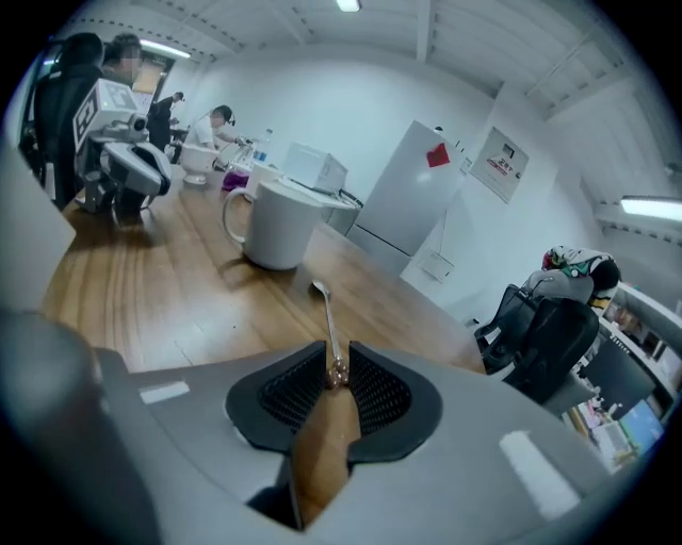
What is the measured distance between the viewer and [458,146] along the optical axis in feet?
3.164

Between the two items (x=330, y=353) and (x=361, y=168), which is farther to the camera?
(x=361, y=168)

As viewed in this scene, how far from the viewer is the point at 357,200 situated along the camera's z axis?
145.0 cm

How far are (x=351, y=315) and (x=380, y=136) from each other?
171.2 cm

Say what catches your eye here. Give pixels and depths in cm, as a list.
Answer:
- metal spoon (331,333): 15.5 cm

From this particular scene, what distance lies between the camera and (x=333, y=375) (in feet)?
0.411

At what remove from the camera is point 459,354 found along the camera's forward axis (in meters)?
0.222

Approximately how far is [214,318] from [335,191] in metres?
1.296

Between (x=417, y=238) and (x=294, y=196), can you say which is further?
(x=417, y=238)

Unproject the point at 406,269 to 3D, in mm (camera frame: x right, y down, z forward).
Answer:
(581, 7, 1364)

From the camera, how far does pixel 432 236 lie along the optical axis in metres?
1.221

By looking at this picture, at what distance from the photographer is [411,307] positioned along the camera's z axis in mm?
287

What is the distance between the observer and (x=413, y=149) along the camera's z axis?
2.632ft

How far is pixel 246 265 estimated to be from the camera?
0.176m

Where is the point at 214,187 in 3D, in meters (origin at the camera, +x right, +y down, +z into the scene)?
(-0.332, -0.215, 0.336)

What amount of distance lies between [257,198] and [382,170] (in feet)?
5.036

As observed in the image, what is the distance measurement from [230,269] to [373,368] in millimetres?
167

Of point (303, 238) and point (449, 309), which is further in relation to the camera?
point (449, 309)
